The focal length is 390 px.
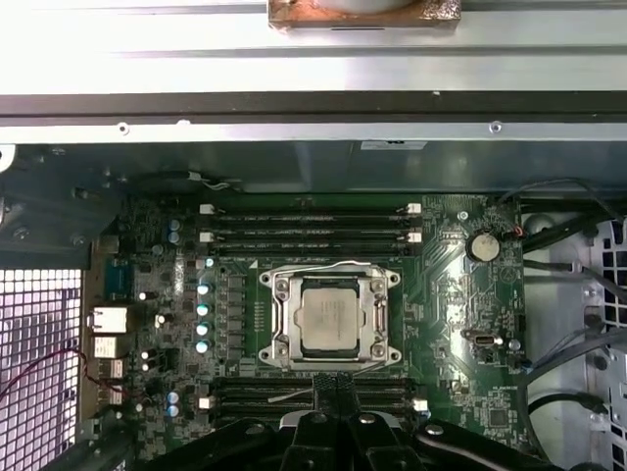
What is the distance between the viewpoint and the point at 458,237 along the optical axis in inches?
11.30

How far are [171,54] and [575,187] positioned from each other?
0.329 meters

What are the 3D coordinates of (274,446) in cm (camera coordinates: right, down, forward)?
(-1.0, 5.7, 10.6)

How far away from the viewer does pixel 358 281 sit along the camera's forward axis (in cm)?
28.0

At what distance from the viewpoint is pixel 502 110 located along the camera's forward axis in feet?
0.458

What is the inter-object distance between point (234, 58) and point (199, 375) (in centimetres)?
25.3

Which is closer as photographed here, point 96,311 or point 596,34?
point 96,311

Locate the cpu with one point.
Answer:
(327, 322)

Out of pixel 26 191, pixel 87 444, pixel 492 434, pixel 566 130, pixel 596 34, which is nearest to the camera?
pixel 566 130

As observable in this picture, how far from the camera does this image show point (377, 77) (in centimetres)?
31.9

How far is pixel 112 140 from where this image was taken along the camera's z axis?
144 millimetres

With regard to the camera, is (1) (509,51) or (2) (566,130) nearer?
(2) (566,130)

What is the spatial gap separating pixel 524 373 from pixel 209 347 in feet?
0.754

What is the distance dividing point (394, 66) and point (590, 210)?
19.0 cm

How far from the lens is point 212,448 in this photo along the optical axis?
0.099 metres

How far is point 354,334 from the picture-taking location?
0.903 feet

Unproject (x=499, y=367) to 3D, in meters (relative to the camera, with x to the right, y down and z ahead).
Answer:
(0.136, 0.093, 0.280)

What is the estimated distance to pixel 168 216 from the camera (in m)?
0.292
